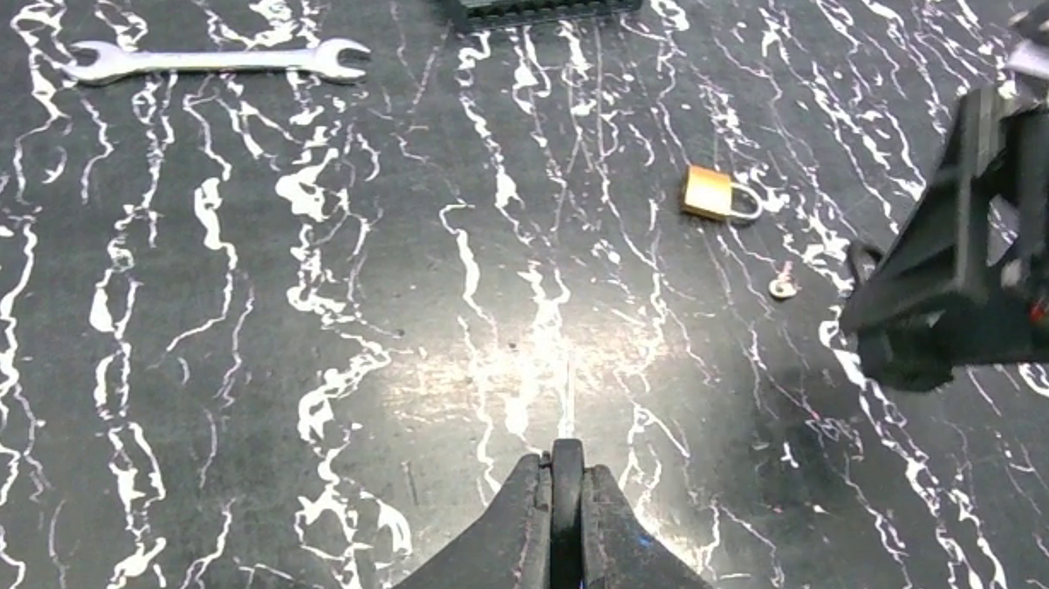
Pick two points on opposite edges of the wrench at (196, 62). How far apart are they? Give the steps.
True size ≈ 16.2 cm
Opposite edges: (70, 63), (339, 61)
Size in pixels = √((339 - 70)² + (63 - 61)²) = 269 px
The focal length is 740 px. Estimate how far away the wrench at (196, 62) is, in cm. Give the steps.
Depth = focal length × true size / size in pixels = 740 × 16.2 / 269 = 44.6 cm
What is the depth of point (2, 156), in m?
0.42
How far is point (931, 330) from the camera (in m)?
0.40
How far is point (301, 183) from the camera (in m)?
0.45
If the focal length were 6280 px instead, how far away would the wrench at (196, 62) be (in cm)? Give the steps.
Depth = focal length × true size / size in pixels = 6280 × 16.2 / 269 = 378.2 cm
